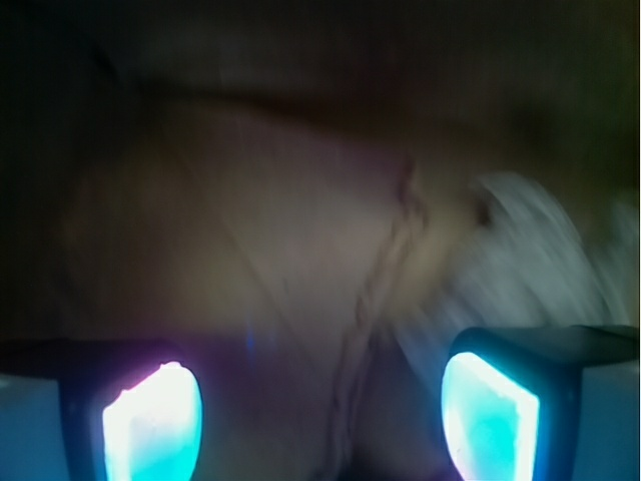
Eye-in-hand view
point (158,30)/the white paper at (531,252) farther from lens	The white paper at (531,252).
line length the white paper at (531,252) to point (380,380)	6.1 cm.
camera-to-point (348,41) distance	8.3 cm.
point (618,201) to point (348,41) dist	9.8 cm.
point (217,126) camera depth	9.6 cm.
point (249,369) z-depth	10.0 cm.
depth to point (618,201)	9.6 cm.
point (226,319) camera distance	10.0 cm.
